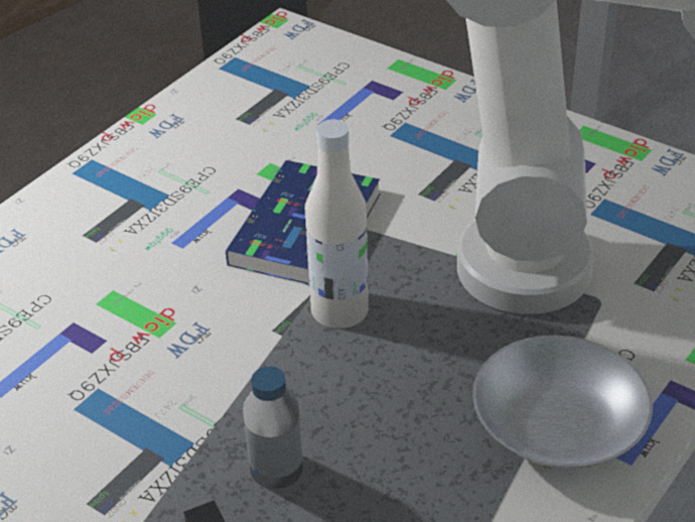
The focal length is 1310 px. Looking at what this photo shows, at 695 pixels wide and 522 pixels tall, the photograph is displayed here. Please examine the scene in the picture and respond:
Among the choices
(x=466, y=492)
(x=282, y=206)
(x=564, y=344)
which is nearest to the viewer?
(x=466, y=492)

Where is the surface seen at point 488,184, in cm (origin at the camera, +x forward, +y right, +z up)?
(128.9, 13.8, 7.5)

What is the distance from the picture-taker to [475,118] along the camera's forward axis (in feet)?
5.370

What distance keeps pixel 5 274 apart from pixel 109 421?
26.3 centimetres

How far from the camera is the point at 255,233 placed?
1.442 meters

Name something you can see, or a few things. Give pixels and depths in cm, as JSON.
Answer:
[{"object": "bottle", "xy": [272, 430], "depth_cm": 114.8}, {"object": "bowl", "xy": [562, 401], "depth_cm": 126.8}]

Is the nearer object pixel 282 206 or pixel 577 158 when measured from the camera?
pixel 577 158

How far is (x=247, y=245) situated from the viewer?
1.427 meters

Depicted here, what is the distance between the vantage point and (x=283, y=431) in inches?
45.38

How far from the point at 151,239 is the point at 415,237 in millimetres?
298

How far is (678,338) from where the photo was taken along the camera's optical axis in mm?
1336

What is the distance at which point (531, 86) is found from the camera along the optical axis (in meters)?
1.217

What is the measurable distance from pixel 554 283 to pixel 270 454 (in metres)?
0.367

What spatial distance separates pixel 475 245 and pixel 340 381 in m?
0.221

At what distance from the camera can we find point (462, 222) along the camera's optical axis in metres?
1.484

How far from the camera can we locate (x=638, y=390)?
124.1 centimetres

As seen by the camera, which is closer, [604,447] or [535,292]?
[604,447]

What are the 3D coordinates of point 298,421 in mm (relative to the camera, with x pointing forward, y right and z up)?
(1169, -44, -144)
